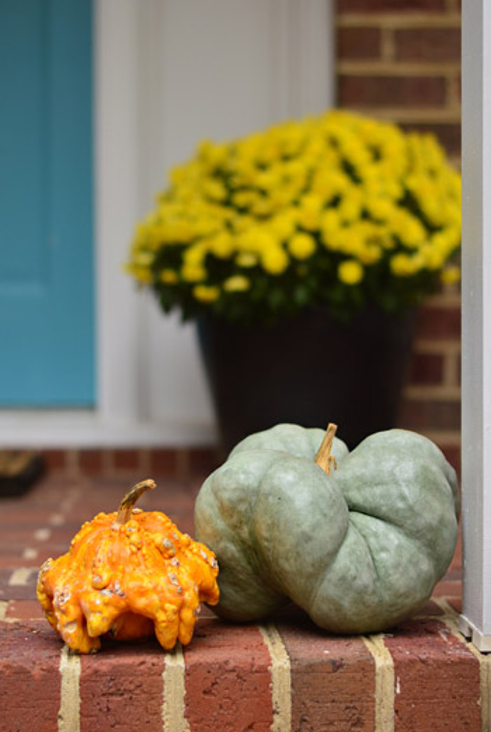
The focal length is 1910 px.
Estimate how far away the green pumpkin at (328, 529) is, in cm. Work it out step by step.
Opposite edges: (194, 529), (458, 529)
True size: about 17.8 cm
Size in pixels = 458 - 194 = 264 px
Depth = focal length * true size / size in pixels = 1910 * 17.8 / 264 = 128.8 cm
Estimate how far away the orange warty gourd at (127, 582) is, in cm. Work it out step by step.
Opposite edges: (37, 582), (217, 582)
True size: about 11.9 cm
Size in pixels = 217 - 37 = 180 px
Depth = focal length * true size / size in pixels = 1910 * 11.9 / 180 = 126.3 cm
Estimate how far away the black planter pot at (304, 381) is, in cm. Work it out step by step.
Opposite edges: (198, 342), (413, 333)
True size: about 22.6 cm
Size in pixels = sqrt((413 - 198)^2 + (342 - 333)^2) = 215 px
Depth = focal length * true size / size in pixels = 1910 * 22.6 / 215 = 200.8 cm
